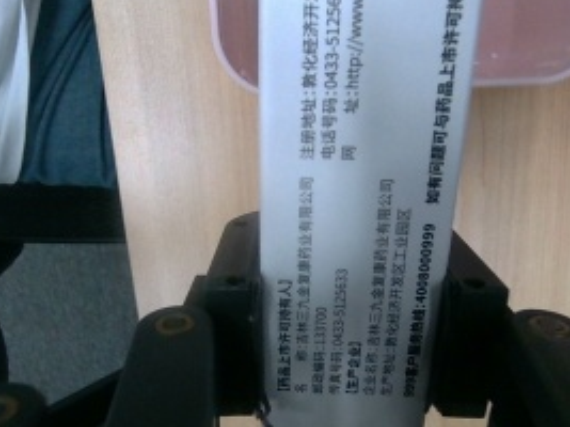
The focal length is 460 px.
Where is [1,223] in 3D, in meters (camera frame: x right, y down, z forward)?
(-0.295, 0.010, 0.479)

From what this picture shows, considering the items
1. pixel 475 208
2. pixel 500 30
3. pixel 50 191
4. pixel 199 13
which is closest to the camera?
pixel 500 30

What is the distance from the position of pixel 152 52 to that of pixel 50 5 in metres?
0.099

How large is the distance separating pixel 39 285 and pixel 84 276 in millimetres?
98

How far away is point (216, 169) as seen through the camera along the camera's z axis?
1.047 feet

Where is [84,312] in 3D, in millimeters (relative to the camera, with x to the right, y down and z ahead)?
(-429, 213, 980)

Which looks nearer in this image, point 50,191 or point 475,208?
point 475,208

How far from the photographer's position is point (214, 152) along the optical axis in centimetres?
31.6

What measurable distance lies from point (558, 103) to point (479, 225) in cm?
9.6

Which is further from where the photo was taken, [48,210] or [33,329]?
[33,329]

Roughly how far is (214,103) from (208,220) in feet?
0.264

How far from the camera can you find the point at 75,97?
1.173ft

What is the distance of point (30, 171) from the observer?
15.57 inches

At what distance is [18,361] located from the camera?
1007mm

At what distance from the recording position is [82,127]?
14.44 inches

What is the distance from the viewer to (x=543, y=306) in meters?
0.351

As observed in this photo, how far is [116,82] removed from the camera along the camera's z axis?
0.999ft

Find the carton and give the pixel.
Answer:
(366, 188)
